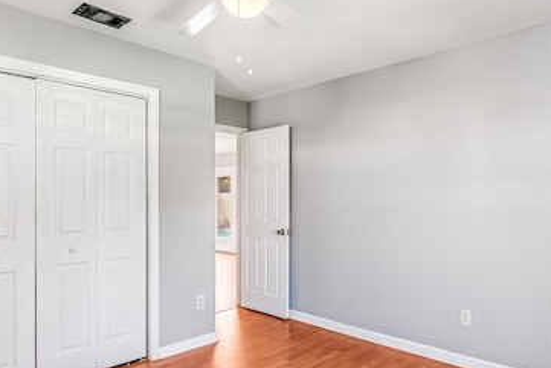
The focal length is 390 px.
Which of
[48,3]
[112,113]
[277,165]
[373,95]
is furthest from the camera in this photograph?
[277,165]

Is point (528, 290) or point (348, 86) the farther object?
point (348, 86)

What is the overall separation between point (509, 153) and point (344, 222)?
1537 millimetres

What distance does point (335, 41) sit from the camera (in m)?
3.04

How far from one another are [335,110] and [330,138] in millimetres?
270

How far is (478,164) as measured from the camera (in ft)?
9.55

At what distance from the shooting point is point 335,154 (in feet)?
12.7

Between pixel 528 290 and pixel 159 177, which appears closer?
pixel 528 290

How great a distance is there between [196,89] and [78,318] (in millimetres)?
2054

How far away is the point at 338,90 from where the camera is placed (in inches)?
153

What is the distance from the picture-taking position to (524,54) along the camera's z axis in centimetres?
273

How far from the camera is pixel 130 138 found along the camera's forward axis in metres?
3.11

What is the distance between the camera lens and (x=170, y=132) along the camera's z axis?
10.9 feet

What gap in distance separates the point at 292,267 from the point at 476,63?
8.49 ft

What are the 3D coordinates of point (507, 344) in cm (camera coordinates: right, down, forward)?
(166, 115, 268)

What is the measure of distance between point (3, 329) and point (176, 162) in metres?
1.65

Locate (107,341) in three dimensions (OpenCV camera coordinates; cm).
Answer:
(-125, 119, 292)

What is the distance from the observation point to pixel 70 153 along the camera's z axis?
2.81 m

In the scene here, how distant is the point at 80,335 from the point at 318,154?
261 cm

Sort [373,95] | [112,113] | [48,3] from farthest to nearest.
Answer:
1. [373,95]
2. [112,113]
3. [48,3]

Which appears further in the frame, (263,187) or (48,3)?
(263,187)

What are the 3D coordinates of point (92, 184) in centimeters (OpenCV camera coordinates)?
(-132, 1, 290)

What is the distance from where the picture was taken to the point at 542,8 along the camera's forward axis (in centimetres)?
245
